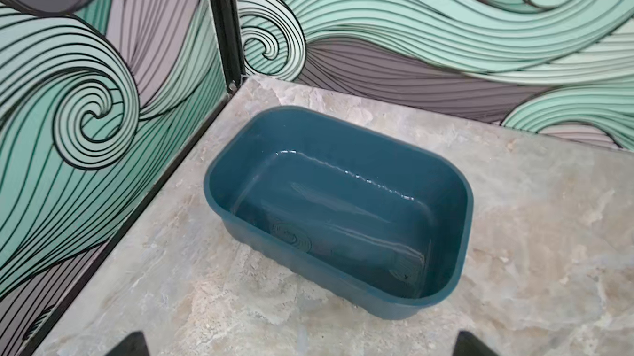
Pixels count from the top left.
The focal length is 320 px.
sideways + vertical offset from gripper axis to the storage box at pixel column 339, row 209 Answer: 4.4 cm to the right, 12.3 cm down
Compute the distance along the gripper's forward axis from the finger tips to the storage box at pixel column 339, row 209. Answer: ~23.5 cm
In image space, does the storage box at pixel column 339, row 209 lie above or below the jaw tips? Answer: above
